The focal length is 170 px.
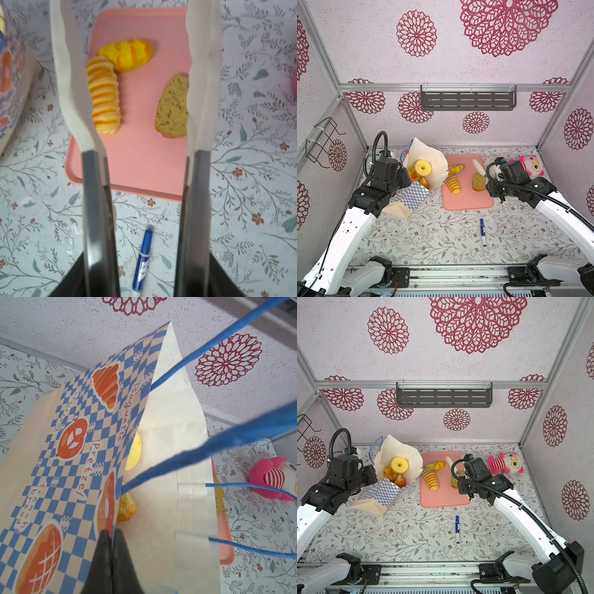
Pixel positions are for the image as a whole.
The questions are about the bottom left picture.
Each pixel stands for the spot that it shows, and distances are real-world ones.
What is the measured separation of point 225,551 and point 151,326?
59.0 cm

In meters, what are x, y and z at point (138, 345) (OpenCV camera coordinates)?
(-0.011, -0.091, 0.162)

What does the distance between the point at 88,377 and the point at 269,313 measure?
19.60 inches

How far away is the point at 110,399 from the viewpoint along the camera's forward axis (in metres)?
0.160

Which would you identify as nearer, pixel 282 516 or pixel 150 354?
pixel 150 354

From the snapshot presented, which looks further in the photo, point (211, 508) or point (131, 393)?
point (211, 508)

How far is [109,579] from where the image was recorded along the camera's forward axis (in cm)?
6.0

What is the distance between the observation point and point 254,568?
520mm

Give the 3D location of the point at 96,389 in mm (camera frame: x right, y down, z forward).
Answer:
(-58, -58, 176)

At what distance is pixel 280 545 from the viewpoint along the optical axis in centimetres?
60.8

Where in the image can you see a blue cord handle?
(236,484)

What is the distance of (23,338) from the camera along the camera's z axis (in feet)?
1.411

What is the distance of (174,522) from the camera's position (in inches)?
11.21

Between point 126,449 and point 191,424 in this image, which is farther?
point 191,424

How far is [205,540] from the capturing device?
266 millimetres

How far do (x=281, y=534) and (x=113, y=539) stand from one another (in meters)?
0.733

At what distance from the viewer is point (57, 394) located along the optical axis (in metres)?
0.220

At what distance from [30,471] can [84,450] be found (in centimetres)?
9.0
